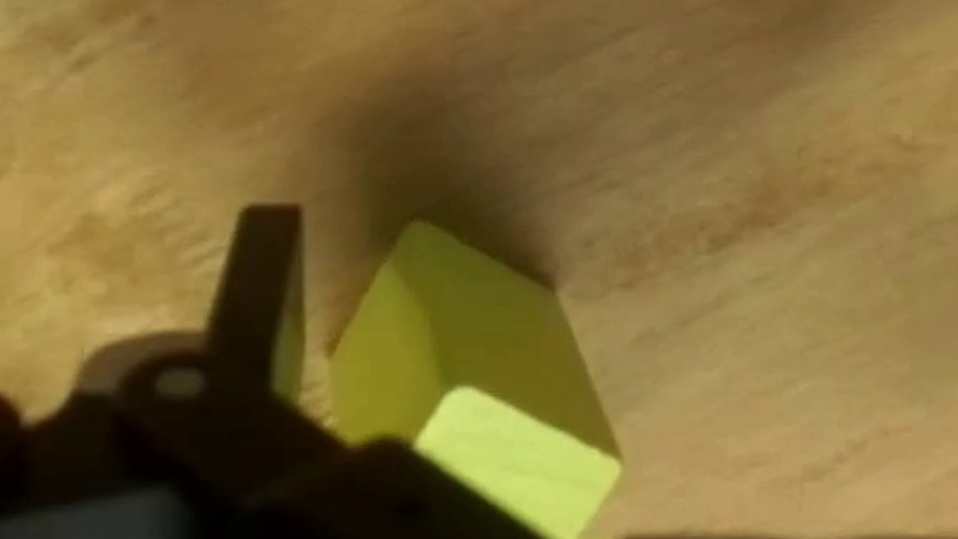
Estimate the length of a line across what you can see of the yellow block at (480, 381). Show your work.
Real size: about 4.1 cm
Endpoints: (358, 314), (618, 456)
Size in pixels = sqrt((618 - 358)^2 + (456 - 314)^2) = 296 px
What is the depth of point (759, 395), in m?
0.211
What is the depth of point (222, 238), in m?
0.180
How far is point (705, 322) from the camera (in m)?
0.202
